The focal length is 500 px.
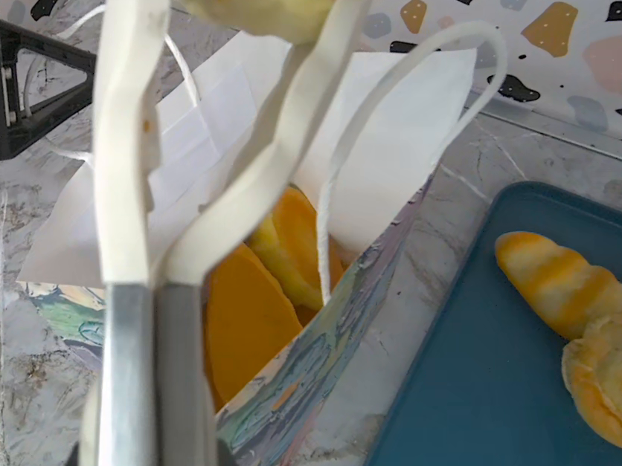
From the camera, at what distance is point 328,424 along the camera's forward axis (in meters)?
0.437

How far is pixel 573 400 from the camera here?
1.501 ft

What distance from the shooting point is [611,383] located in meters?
0.410

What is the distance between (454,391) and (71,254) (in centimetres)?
32.8

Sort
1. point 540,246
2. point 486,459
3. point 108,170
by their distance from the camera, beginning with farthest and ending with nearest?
1. point 540,246
2. point 486,459
3. point 108,170

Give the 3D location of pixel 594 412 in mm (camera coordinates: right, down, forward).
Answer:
(174, 107, 417)

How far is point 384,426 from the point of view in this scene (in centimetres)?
42.9

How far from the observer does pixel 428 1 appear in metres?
0.571

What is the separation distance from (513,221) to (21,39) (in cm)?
44.9

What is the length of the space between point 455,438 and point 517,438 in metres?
0.041

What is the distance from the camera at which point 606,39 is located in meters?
0.541

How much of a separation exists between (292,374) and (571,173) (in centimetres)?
42.8

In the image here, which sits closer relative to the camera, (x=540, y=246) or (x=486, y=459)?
(x=486, y=459)

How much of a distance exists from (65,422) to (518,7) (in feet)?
1.823

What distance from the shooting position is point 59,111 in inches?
9.29

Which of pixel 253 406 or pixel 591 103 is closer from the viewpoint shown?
pixel 253 406

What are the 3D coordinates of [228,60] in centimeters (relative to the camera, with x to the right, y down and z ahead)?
(-4.3, -8.6, 26.1)

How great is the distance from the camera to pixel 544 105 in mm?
617

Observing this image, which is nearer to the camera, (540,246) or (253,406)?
(253,406)

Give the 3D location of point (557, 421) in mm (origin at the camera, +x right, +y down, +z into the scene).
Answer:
(165, 124, 450)

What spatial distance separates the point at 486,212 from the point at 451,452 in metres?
0.199

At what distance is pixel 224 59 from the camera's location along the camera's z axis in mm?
259

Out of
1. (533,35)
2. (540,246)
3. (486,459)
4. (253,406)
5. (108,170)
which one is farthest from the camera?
(533,35)
